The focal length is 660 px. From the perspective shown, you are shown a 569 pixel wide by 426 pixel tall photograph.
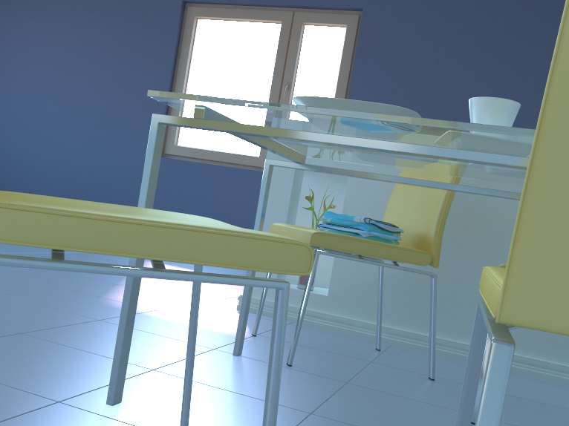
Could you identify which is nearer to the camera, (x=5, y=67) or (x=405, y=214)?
(x=405, y=214)

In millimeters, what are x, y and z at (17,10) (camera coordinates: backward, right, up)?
(-5807, -2375, 1800)

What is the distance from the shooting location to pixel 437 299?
2427 mm

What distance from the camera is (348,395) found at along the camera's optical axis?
1607 mm

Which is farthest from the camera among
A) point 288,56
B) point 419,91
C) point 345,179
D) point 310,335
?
point 288,56

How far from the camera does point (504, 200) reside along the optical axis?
2.38 meters

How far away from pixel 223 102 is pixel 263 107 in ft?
0.24

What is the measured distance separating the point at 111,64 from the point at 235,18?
1129 millimetres

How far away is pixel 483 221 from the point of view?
240 cm

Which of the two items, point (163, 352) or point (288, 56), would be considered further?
point (288, 56)

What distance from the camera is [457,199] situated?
2427mm

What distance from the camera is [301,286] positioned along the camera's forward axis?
2598mm

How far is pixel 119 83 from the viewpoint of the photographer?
5443 millimetres

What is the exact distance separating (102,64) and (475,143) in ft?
16.0

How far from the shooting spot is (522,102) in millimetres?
4478

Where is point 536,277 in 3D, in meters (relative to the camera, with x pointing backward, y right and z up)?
(-0.70, 0.26, -0.07)

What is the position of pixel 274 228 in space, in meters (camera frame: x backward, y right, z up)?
(-2.12, -0.03, -0.05)

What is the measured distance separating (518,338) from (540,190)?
1781 millimetres

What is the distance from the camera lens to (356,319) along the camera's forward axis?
99.0 inches

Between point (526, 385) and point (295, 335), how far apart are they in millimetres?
837

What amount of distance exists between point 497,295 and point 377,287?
1.74 meters

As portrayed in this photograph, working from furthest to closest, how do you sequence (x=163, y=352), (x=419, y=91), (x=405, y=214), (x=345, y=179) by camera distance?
(x=419, y=91) → (x=345, y=179) → (x=405, y=214) → (x=163, y=352)

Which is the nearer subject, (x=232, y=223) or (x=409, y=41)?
(x=409, y=41)
